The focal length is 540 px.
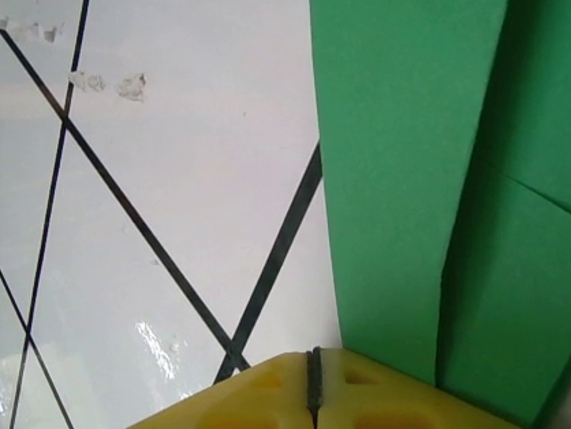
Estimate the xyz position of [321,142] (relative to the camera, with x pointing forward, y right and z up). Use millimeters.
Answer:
(84, 6, 11)

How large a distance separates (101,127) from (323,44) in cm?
9.4

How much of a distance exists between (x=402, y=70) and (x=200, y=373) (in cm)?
9.1

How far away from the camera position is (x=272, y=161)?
103 millimetres

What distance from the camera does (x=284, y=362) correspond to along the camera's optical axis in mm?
86

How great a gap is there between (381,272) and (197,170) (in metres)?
0.057

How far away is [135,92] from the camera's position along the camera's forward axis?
138mm

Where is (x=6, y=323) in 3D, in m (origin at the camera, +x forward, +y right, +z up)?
(0.248, -0.125, -0.048)

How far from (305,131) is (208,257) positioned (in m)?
0.042

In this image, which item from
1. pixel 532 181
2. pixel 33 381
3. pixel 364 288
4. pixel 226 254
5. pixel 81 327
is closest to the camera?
pixel 532 181

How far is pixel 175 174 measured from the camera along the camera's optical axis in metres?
0.129

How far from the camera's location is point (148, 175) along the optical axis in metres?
0.138

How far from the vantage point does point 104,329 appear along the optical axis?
0.170m

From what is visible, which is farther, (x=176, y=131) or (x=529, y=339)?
(x=176, y=131)

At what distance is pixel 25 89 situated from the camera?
0.645ft

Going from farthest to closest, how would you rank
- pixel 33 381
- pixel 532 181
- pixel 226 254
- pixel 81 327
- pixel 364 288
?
pixel 33 381
pixel 81 327
pixel 226 254
pixel 364 288
pixel 532 181

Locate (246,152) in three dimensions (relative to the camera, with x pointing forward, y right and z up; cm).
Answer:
(10.9, -0.8, 1.3)

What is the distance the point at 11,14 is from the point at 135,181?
10.7cm

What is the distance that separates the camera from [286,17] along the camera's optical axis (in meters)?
0.096

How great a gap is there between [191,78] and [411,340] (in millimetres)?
74

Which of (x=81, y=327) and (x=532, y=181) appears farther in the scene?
(x=81, y=327)

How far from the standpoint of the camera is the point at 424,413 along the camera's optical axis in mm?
70

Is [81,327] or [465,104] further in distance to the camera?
[81,327]
